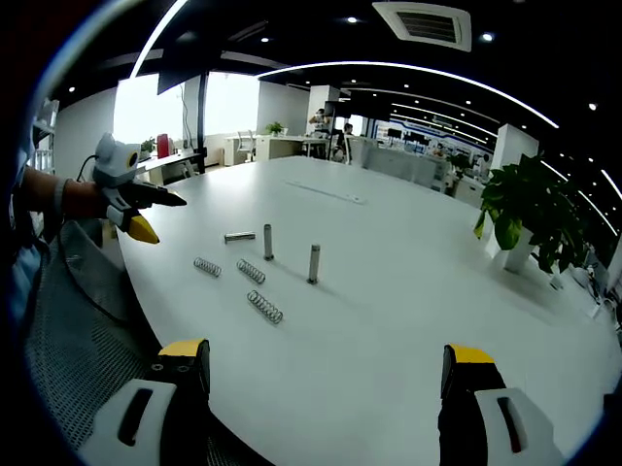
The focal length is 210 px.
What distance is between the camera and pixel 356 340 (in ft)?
0.705

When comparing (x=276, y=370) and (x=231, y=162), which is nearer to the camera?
(x=276, y=370)

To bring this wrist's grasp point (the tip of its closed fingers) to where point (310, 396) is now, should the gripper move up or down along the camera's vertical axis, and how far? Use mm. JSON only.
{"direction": "down", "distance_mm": 76}

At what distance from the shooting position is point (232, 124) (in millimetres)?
3987

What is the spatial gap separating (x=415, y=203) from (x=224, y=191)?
26.16 inches

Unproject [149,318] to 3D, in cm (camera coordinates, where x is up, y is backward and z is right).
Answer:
(-9.2, -18.7, -22.2)

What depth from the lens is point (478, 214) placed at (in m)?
0.762

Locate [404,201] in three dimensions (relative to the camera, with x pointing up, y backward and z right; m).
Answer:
(0.167, -0.683, 0.302)

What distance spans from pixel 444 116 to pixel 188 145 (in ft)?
20.201

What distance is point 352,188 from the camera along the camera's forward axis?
0.727m

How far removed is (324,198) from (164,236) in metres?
0.441

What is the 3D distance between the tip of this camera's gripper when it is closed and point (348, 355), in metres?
0.093

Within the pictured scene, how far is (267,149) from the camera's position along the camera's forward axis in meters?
3.622

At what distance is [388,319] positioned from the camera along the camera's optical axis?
24.4cm

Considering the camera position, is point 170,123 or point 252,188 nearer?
point 252,188

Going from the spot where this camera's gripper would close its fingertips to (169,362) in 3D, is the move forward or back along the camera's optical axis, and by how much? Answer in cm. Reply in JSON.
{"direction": "back", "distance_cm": 7.1}

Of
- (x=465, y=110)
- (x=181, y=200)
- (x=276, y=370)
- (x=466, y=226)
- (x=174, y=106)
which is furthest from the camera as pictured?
(x=465, y=110)

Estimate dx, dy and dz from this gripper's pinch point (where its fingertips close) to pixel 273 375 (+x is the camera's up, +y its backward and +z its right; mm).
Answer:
(-62, -44, -50)

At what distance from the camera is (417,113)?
15.018ft

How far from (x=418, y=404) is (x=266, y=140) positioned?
4.255 m

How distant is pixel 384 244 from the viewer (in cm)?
40.6

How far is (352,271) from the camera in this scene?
12.69 inches

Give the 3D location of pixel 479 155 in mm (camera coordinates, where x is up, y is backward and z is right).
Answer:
(2466, -3863, 4243)

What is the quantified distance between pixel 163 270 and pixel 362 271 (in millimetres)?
328

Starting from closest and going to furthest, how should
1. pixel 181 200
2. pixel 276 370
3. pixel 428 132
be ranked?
pixel 276 370 < pixel 181 200 < pixel 428 132

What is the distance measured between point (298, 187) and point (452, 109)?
5879 millimetres

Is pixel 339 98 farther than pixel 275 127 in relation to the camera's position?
Yes
